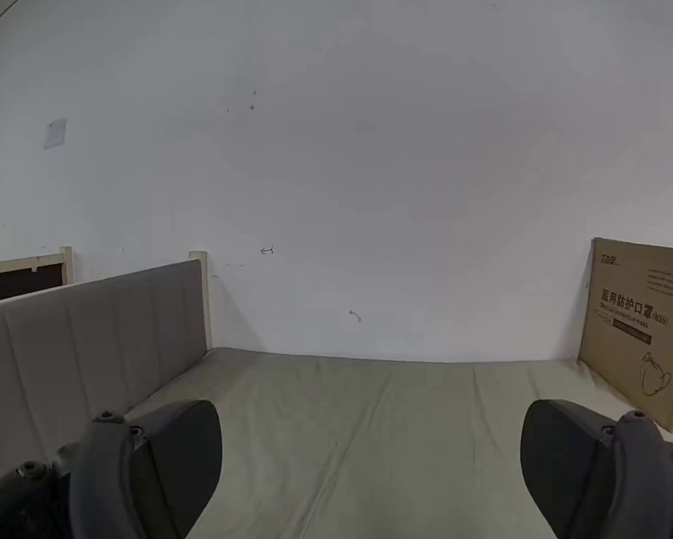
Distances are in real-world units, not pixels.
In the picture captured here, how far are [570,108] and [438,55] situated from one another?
55.7 centimetres

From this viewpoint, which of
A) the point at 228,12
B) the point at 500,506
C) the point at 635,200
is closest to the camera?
the point at 500,506

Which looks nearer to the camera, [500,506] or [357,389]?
[500,506]

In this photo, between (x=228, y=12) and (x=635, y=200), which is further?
(x=228, y=12)

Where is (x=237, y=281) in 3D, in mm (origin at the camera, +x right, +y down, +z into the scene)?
(-382, 48, 1211)

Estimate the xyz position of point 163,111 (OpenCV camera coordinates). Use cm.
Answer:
(-76.0, -66.4, 116.7)

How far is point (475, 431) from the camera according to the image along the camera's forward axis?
684 mm

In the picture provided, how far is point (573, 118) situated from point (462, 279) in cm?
78.4

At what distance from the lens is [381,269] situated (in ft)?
3.690

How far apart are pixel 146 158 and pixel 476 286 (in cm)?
143.6

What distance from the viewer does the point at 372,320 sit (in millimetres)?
1154

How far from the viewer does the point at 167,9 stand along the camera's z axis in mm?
1102

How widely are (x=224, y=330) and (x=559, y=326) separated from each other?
1.329 meters

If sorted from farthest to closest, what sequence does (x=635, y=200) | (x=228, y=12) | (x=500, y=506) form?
1. (x=228, y=12)
2. (x=635, y=200)
3. (x=500, y=506)

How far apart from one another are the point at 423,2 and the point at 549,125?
2.262 feet

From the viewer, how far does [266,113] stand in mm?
1107

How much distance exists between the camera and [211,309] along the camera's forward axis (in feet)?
4.083

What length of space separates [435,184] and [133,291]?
100.8 cm

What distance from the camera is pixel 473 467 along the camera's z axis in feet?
1.828

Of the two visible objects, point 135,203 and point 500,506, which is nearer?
point 500,506

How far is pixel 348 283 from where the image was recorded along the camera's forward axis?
1.148 m

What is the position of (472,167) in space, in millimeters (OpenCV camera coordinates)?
(472, -359, 1028)

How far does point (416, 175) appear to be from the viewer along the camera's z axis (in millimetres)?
1062
